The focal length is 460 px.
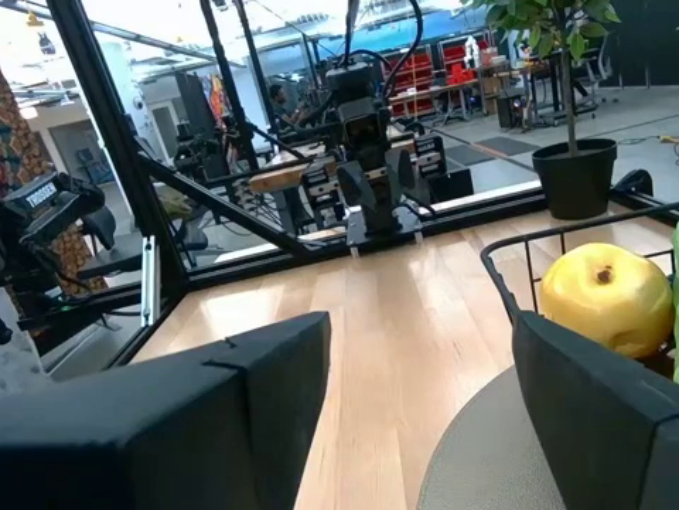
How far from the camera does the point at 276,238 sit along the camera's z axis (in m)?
0.795

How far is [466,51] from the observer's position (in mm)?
4693

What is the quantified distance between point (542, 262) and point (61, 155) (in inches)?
165.78

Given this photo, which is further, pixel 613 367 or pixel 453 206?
pixel 453 206

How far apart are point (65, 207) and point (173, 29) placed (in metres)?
3.882

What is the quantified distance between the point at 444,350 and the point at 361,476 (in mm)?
158

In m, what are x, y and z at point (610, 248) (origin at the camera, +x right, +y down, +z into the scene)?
(0.168, -0.004, 0.272)

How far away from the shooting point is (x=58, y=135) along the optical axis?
151.43 inches

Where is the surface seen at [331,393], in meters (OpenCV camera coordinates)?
(-0.006, 0.127, 0.429)

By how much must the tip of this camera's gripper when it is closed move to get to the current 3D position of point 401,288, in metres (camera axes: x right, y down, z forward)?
(0.060, 0.025, 0.497)

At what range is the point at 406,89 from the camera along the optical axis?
190.38 inches

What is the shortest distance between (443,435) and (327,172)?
44.3 centimetres

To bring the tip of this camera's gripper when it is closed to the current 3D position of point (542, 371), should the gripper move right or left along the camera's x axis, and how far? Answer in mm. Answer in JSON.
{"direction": "right", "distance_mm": 20}

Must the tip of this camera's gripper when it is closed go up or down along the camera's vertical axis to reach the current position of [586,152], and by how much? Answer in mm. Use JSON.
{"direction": "up", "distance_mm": 164}

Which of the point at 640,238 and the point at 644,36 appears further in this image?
the point at 644,36

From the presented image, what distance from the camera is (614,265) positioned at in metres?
0.258

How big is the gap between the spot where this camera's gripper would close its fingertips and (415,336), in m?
0.381

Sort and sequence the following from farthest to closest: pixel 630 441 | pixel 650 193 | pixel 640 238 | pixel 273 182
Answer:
pixel 273 182, pixel 650 193, pixel 640 238, pixel 630 441

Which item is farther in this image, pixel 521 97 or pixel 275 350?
pixel 521 97

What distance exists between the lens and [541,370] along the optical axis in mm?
91

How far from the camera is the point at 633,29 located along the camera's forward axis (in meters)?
4.202

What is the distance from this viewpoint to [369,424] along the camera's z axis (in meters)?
0.375

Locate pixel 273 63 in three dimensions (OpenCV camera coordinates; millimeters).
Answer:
(-559, -1661, 4087)

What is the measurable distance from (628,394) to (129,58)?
4.703 meters

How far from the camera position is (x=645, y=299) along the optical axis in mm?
240

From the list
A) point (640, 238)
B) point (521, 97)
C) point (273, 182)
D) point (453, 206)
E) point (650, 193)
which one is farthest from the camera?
point (521, 97)

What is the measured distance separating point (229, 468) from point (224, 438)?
16 millimetres
